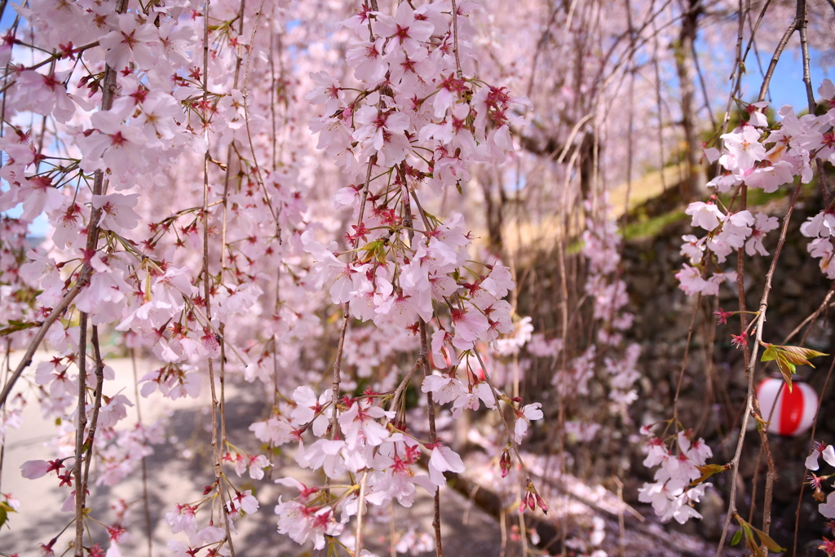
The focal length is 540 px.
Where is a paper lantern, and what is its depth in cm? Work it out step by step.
Location: (787, 406)
Endpoints: (757, 386), (810, 422)
Size in pixels = sqrt((810 - 757)**2 + (422 - 386)**2) = 64 px
Real size ~ 26.0 cm
Depth = focal length * real size / size in pixels = 540 * 26.0 / 64 = 219.4 cm
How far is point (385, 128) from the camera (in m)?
0.832
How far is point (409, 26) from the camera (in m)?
0.838
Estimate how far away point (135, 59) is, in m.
0.855
